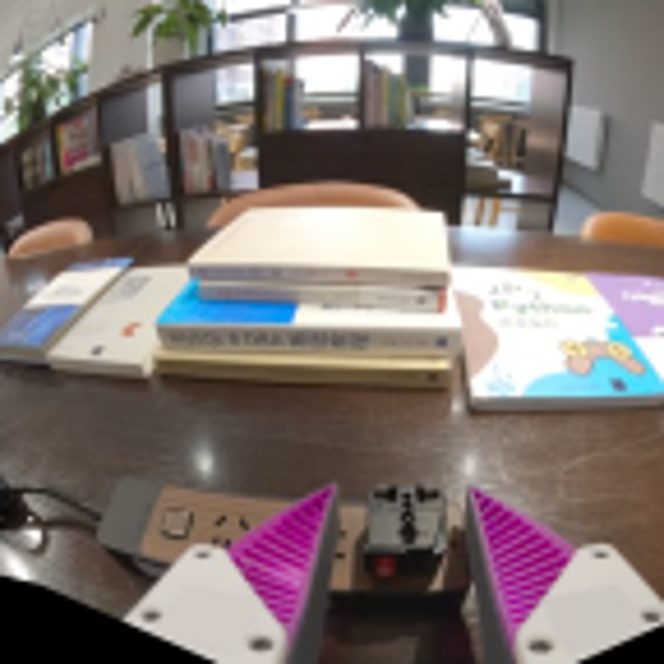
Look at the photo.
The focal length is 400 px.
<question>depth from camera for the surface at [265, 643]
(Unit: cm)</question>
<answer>6.6 cm, roughly.</answer>
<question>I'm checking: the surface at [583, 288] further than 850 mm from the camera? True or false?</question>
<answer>False.</answer>
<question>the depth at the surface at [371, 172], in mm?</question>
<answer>1392 mm, roughly.</answer>
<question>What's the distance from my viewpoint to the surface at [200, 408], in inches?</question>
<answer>The camera is 13.0 in from the surface at [200, 408].</answer>
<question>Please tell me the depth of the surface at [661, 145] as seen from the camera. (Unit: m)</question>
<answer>Roughly 2.217 m from the viewpoint.</answer>
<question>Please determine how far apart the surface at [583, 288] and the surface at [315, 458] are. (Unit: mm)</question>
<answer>It's about 393 mm.</answer>
